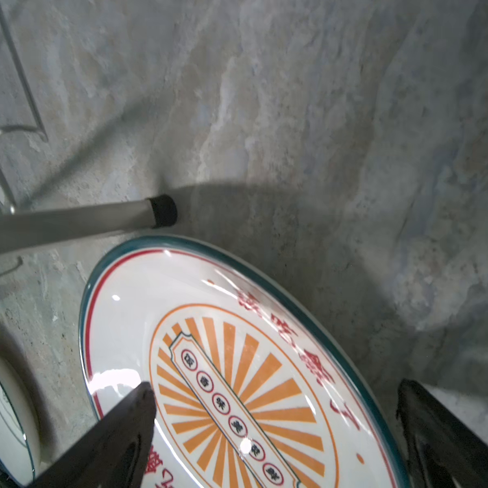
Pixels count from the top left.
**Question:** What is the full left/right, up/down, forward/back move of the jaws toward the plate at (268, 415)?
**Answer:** left by 0.1 inches, down by 1.7 inches, forward by 0.9 inches

